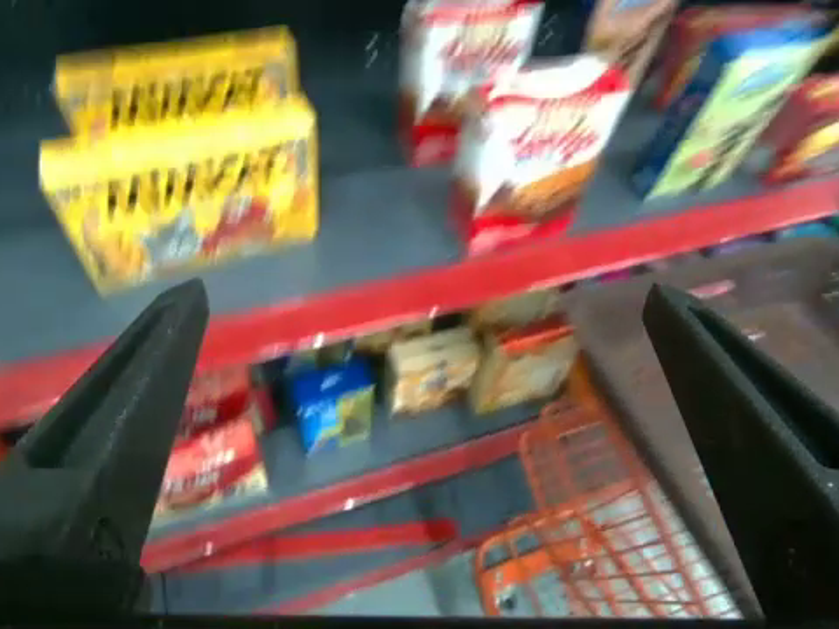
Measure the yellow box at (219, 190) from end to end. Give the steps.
Physical size: about 17.5 cm
Edge pixels: (60, 219), (315, 174)
Size in pixels = sqrt((315 - 60)^2 + (219 - 174)^2) = 259 px
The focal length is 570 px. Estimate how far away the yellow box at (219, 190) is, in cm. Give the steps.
Depth = focal length * physical size / size in pixels = 570 * 17.5 / 259 = 38.5 cm
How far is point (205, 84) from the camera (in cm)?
44.6
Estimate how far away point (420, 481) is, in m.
0.856
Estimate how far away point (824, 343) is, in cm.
62.9
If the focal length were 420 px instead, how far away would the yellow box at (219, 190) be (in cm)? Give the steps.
Depth = focal length * physical size / size in pixels = 420 * 17.5 / 259 = 28.4 cm
